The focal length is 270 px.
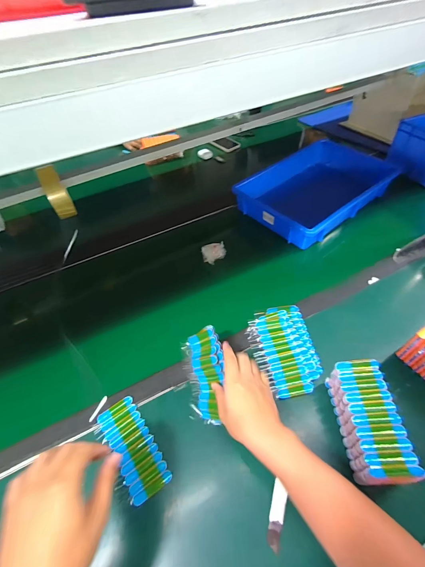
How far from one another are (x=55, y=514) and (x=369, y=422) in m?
0.389

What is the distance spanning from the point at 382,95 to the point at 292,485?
52.02 inches

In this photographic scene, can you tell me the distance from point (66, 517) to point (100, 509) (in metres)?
0.033

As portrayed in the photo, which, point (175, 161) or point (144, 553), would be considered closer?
point (144, 553)

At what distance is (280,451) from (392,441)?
15.3cm

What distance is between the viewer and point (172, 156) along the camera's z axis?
1085 millimetres

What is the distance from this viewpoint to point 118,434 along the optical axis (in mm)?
450

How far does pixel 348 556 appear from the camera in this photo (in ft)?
0.969

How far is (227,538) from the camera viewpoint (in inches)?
14.72

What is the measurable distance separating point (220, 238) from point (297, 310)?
53.8cm

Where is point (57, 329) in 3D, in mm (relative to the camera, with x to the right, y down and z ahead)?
(-518, 155, 890)

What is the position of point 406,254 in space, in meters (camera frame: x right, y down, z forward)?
(0.493, -0.073, 0.673)

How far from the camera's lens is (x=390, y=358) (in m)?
0.516

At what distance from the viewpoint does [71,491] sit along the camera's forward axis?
0.844ft

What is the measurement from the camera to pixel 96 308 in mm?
967

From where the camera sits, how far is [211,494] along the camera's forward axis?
1.337 ft

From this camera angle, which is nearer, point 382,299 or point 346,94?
point 382,299

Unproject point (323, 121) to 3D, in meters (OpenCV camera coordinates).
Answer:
(0.510, -0.744, 1.223)

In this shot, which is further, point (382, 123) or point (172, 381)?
point (382, 123)

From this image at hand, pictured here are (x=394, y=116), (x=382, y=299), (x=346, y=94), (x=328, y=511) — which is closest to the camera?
(x=328, y=511)

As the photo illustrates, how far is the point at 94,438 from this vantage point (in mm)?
444

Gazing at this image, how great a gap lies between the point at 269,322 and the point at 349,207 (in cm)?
43.0

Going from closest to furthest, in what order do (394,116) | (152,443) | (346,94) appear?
(152,443) → (394,116) → (346,94)
